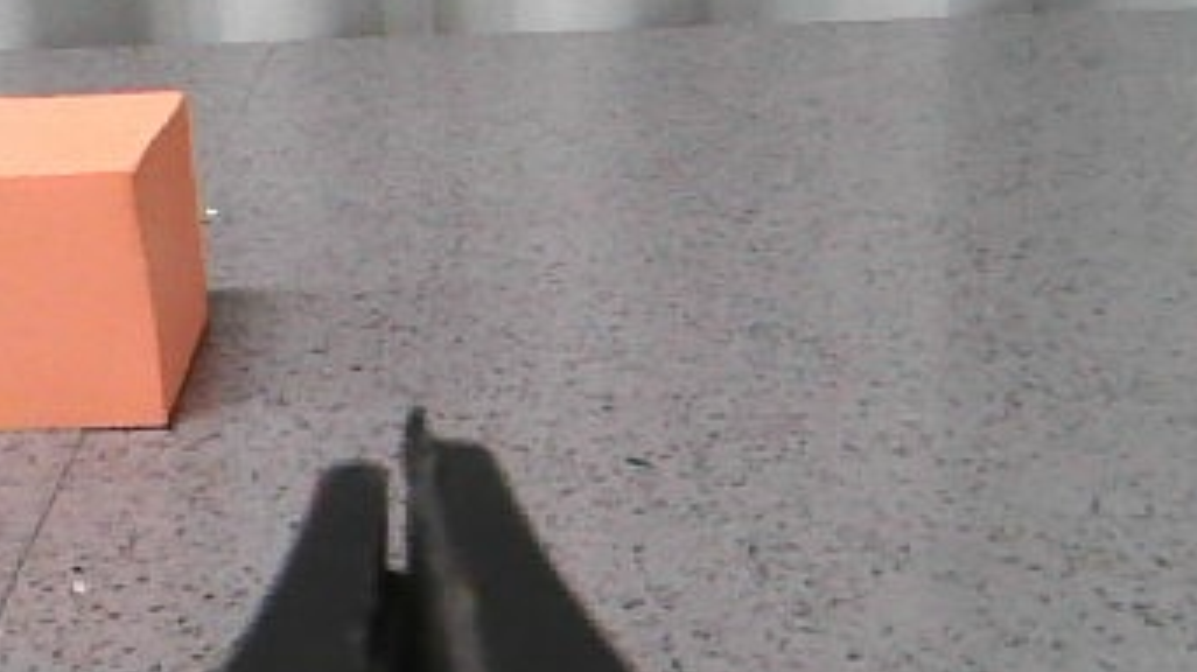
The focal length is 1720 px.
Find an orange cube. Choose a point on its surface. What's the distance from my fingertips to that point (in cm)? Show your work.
Where the fingertips would meet: at (421, 582), depth ≈ 11.7 cm
Orange cube: at (47, 257), depth ≈ 38.1 cm
Forward = object depth − fingertip depth = 38.1 − 11.7 = 26.4 cm
Right of the fingertips ≈ -7.6 cm
Down from the fingertips ≈ 0.1 cm
Total distance = √(forward² + right² + down²) = √(26.4² + (-7.6)² + 0.1²) = 27.5 cm
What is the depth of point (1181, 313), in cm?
42.1
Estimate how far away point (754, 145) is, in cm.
55.6
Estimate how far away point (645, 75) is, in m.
0.637
